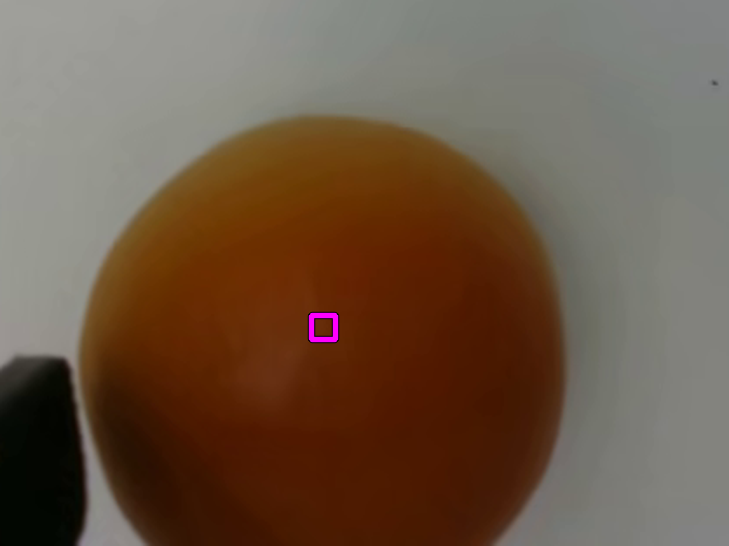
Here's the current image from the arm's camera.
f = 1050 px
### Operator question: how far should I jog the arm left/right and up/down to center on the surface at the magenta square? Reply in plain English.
The offset is 1.8 centimetres left and 0.9 centimetres up.

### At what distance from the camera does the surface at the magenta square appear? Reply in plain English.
About 11.8 centimetres from the camera.

